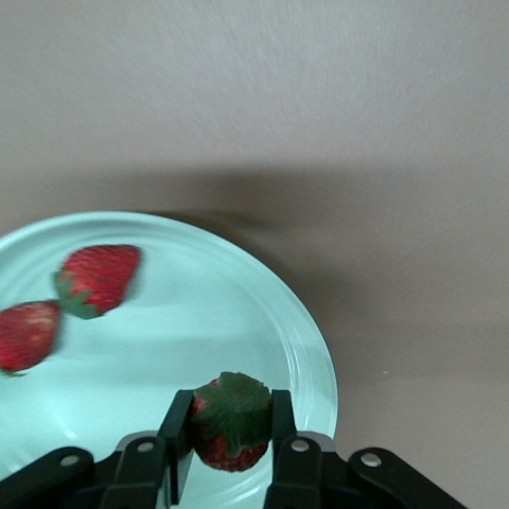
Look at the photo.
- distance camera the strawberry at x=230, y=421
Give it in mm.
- About 136 mm.
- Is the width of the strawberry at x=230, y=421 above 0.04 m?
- No.
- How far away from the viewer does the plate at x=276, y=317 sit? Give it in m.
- About 0.201 m.
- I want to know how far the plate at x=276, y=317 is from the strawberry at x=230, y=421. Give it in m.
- About 0.072 m.
